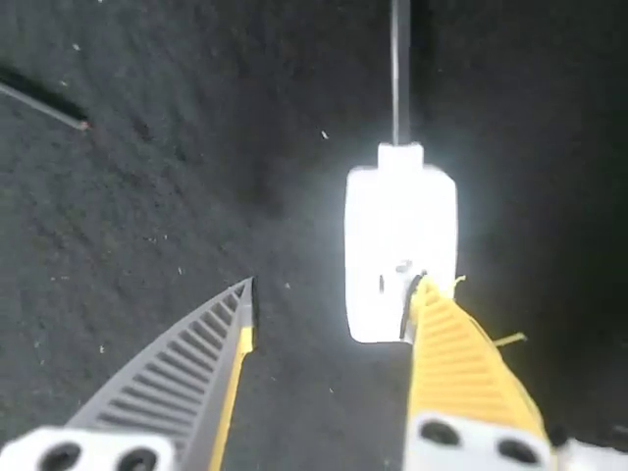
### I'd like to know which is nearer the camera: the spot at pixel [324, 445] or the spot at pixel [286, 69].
The spot at pixel [286, 69]

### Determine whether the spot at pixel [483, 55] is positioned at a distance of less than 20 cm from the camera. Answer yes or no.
Yes

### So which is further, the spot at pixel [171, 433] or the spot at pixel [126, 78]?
The spot at pixel [126, 78]

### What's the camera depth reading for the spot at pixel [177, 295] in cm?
15.5 cm

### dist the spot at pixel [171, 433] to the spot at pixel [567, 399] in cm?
14.2 cm

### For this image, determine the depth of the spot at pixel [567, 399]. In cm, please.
15.6 cm

